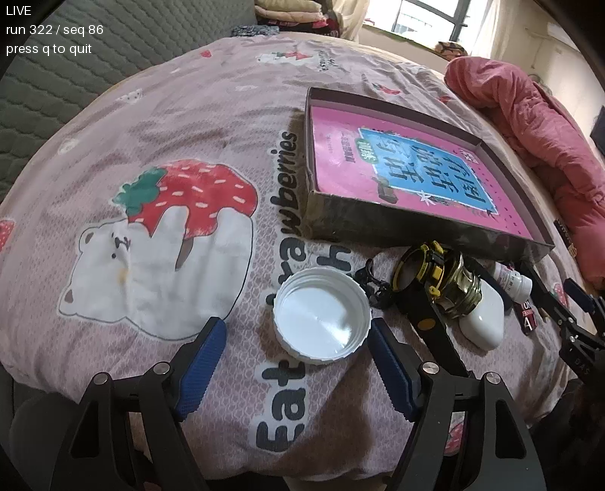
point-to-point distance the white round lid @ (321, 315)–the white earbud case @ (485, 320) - 4.6in
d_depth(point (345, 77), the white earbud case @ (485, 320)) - 10.2in
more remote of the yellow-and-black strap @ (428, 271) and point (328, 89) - Point (328, 89)
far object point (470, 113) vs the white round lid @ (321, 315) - Point (470, 113)
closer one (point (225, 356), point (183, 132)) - Point (225, 356)
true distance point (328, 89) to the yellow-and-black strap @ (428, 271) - 10.6in
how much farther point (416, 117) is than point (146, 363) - 6.5in
